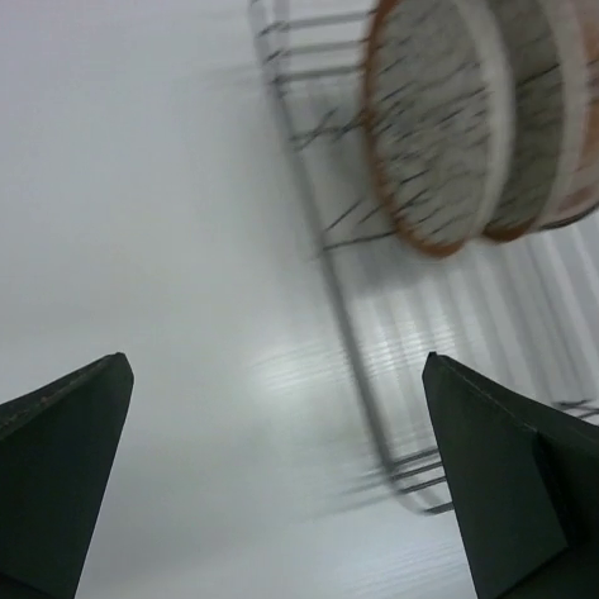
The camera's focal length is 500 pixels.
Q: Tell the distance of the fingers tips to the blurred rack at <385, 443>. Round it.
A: Roughly 31 centimetres.
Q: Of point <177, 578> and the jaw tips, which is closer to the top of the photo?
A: The jaw tips.
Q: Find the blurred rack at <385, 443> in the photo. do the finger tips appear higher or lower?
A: Higher.
